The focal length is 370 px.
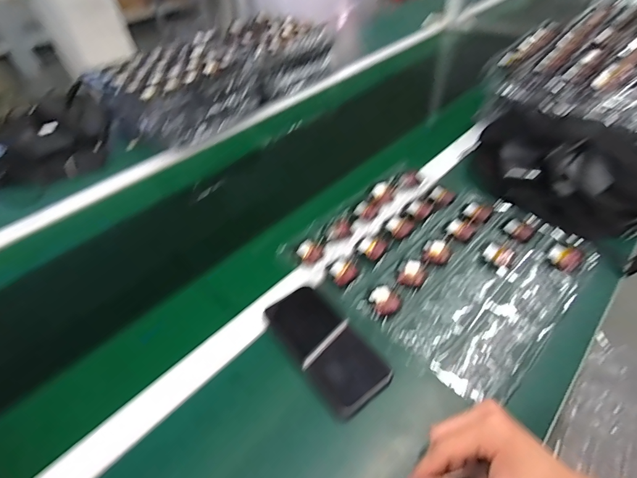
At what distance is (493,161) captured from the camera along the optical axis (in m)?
0.64

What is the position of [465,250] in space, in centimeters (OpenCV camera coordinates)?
(21.2, 1.6, 53.0)

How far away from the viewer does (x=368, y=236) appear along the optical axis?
0.55 meters

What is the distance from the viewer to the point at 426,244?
53.4cm

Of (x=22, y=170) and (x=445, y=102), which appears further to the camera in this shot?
(x=445, y=102)

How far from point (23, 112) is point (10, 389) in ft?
2.22

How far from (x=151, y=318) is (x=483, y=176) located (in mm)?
691

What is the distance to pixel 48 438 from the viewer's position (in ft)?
1.63

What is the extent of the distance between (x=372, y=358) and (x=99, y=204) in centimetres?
61.2

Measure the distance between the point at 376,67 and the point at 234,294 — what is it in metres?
0.87

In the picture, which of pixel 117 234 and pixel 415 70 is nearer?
pixel 117 234

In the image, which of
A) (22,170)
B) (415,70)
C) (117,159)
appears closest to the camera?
(22,170)

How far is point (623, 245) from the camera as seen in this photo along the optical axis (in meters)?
0.52

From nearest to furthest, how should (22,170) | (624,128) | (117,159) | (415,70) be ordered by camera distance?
1. (624,128)
2. (22,170)
3. (117,159)
4. (415,70)

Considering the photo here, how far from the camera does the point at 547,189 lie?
554mm

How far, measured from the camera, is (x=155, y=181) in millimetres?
804

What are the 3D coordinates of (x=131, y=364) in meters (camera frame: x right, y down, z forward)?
(-0.343, 0.229, 0.676)

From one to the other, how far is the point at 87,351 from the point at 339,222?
0.48 m

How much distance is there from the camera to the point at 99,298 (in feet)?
2.25

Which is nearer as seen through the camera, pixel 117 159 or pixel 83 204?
pixel 83 204

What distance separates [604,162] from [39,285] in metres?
0.90

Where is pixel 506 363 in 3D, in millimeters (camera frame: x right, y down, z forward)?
(209, 138, 409)

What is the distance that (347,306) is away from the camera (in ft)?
1.51
